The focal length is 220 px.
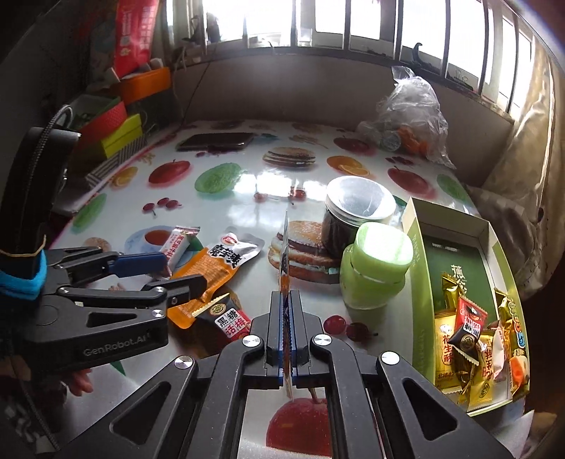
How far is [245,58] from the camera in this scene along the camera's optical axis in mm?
445

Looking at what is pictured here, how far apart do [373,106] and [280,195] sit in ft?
1.38

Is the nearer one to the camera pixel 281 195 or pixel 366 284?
pixel 366 284

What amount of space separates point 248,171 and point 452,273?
0.33 m

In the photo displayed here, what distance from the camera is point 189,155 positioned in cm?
39.6

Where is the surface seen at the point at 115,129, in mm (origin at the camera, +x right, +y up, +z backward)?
(-403, 269, -361)

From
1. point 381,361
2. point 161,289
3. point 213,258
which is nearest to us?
point 381,361

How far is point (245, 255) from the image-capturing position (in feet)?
0.72

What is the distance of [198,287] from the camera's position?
15.3 cm

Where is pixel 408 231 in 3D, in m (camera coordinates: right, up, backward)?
(0.150, 0.011, -0.226)

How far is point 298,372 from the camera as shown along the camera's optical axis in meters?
0.07

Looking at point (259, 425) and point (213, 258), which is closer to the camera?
point (259, 425)

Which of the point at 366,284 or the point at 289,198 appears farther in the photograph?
the point at 289,198

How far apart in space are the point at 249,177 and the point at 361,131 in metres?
0.30

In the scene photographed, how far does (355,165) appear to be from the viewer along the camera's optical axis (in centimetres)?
35.8

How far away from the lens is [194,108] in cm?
55.1

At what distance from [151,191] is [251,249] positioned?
0.22 meters

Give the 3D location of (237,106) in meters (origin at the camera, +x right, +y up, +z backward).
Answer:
(-0.128, 0.393, -0.545)

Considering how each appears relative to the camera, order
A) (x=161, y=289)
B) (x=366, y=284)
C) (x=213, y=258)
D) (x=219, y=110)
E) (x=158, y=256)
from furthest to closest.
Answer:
(x=219, y=110) > (x=213, y=258) > (x=158, y=256) > (x=366, y=284) > (x=161, y=289)

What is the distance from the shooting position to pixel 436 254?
0.21 metres

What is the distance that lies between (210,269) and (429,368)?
0.676 feet

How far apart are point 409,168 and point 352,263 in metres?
0.34

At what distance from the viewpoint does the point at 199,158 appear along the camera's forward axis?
0.38 m
